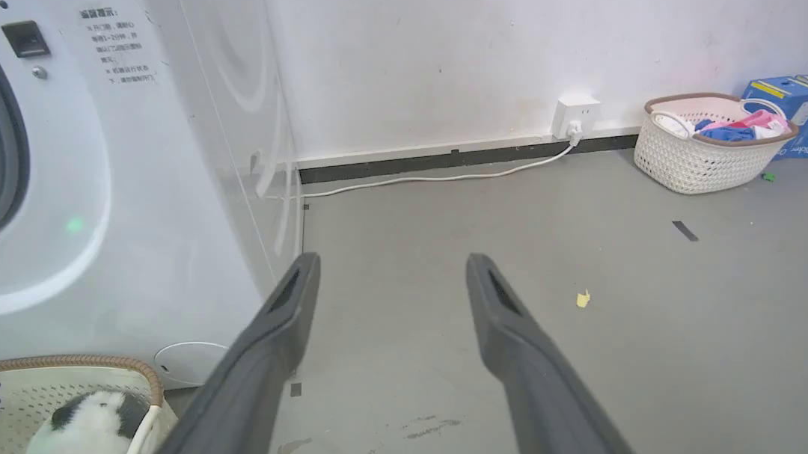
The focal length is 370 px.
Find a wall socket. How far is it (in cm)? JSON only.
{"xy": [579, 108], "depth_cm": 94.9}
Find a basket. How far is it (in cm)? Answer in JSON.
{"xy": [699, 164], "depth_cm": 85.0}
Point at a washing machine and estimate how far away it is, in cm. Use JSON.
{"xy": [103, 187], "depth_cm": 33.1}
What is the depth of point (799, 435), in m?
0.494
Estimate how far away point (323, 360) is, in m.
0.622
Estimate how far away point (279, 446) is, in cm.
52.8
